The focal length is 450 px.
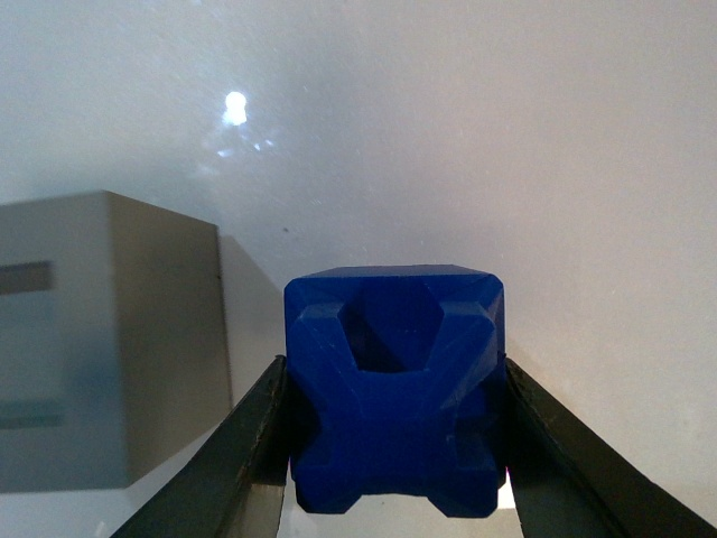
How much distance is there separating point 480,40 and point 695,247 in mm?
126

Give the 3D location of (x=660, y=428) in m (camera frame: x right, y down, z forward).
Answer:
(0.124, 0.064, 0.182)

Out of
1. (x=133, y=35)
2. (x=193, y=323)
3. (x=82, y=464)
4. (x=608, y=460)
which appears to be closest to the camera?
(x=608, y=460)

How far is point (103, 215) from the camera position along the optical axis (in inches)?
4.98

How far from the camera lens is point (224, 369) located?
192mm

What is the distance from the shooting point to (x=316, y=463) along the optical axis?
0.080m

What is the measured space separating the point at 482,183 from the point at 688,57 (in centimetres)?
10.0

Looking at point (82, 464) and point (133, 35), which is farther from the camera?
point (133, 35)

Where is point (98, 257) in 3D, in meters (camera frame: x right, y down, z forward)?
(-0.074, -0.005, 0.126)

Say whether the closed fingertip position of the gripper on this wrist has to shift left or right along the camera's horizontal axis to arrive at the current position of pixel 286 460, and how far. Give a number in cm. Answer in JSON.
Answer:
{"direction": "left", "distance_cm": 2.2}

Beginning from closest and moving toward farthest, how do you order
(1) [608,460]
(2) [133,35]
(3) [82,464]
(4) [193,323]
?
(1) [608,460]
(3) [82,464]
(4) [193,323]
(2) [133,35]

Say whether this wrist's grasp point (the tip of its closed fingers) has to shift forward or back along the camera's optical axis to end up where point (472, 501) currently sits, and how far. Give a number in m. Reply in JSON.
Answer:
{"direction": "back", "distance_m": 0.020}

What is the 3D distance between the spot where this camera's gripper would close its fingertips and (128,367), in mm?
79

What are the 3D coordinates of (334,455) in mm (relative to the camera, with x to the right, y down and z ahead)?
(-4, 32, 79)

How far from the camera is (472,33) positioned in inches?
7.62

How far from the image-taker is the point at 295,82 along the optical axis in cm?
20.0

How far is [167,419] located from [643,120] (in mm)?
219

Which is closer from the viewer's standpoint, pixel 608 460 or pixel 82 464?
pixel 608 460

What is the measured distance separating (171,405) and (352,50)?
0.535ft

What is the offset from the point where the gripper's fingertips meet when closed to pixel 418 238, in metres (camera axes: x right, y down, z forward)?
(0.018, -0.038, 0.093)

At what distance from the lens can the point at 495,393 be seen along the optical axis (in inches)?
3.50

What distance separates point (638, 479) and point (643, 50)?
0.192m

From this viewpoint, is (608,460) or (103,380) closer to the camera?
(608,460)

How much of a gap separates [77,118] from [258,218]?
0.101m

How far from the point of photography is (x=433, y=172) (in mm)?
194

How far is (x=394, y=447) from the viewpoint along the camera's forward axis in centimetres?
7.6

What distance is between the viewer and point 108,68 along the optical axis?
209 millimetres
